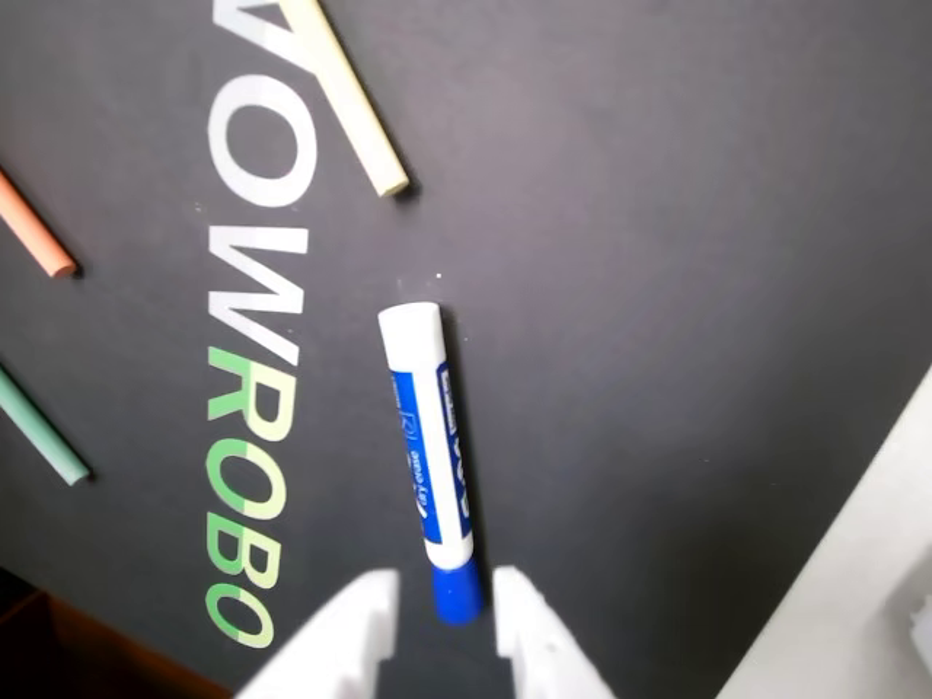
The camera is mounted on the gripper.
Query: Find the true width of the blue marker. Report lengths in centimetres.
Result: Just about 1.6 cm.
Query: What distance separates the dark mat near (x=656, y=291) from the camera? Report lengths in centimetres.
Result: Around 13.9 cm.
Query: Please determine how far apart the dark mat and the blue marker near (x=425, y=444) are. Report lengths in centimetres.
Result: ~8.1 cm
